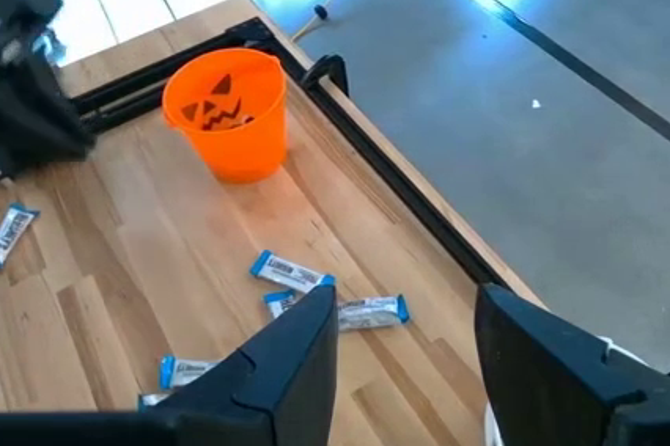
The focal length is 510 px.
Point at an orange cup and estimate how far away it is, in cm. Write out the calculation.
Pixel: (224, 91)
Opposite edges: (224, 49), (224, 179)
Size in pixels = 179 - 49 = 130 px
Actual size: about 16.8 cm
Depth = focal length * actual size / size in pixels = 510 * 16.8 / 130 = 65.9 cm
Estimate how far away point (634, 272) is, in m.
1.53
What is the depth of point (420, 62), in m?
2.10
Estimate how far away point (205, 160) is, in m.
0.64
